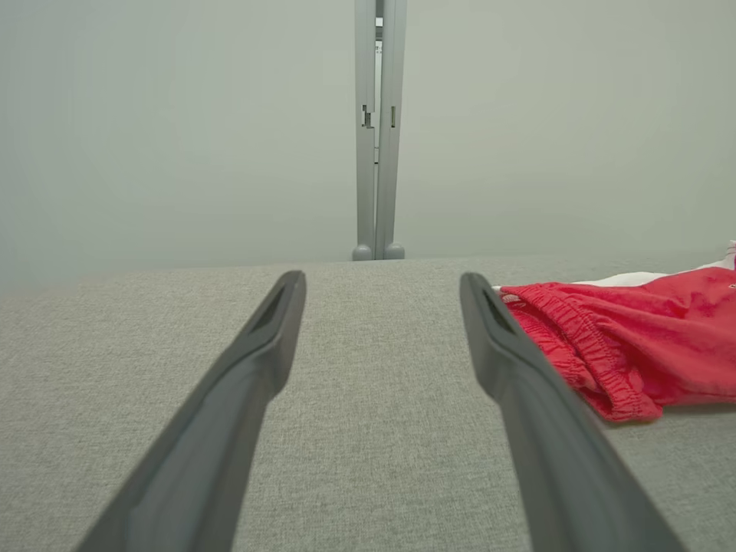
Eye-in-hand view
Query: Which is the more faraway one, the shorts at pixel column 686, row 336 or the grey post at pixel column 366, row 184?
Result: the grey post
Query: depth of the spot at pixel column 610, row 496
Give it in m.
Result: ~0.056 m
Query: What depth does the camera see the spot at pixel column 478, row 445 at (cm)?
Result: ~21.8 cm
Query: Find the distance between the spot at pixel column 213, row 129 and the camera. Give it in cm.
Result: ~61.7 cm
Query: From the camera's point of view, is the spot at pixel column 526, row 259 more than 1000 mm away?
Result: no
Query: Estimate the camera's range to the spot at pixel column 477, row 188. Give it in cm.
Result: ~72.8 cm
